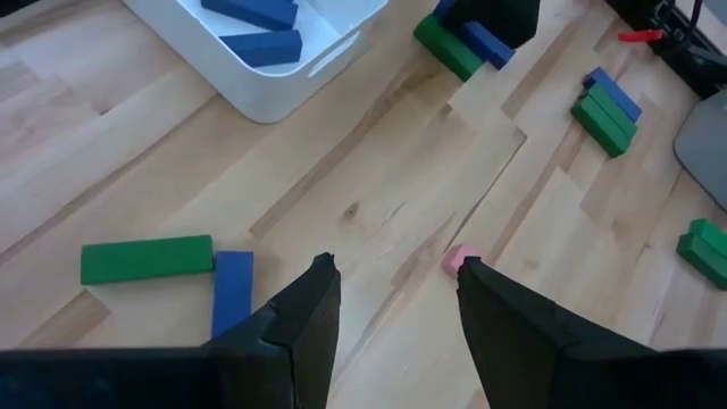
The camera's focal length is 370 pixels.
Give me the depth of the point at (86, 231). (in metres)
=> ~0.241 m
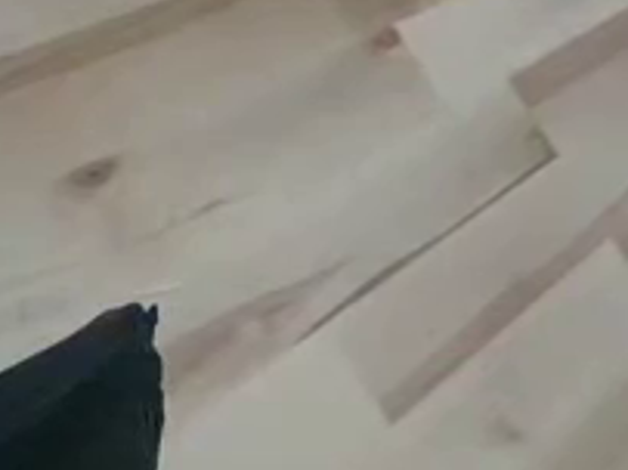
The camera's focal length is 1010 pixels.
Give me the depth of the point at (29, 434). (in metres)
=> ~0.080 m
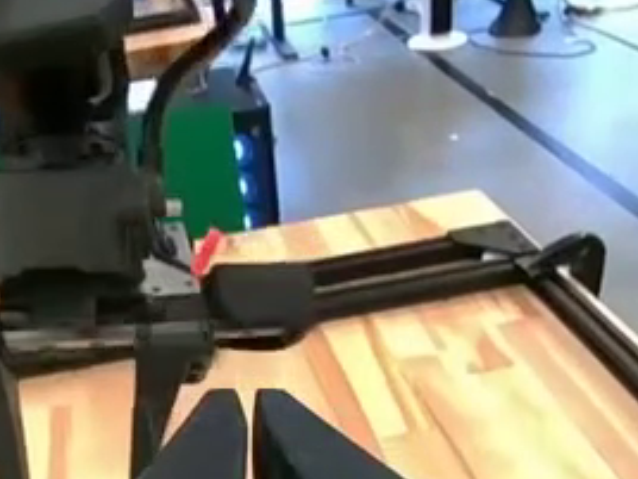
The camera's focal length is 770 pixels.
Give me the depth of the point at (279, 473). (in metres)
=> ~0.084 m
